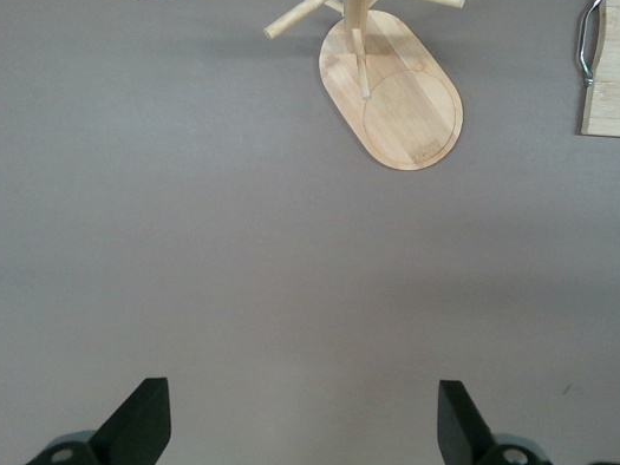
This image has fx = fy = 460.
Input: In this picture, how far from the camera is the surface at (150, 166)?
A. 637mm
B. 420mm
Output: A
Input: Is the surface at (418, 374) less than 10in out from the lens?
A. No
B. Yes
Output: A
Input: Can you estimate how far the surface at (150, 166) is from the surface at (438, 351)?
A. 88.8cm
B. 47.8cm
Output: B
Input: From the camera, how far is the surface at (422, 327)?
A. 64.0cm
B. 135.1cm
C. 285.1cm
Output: A
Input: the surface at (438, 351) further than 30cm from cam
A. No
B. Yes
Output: B
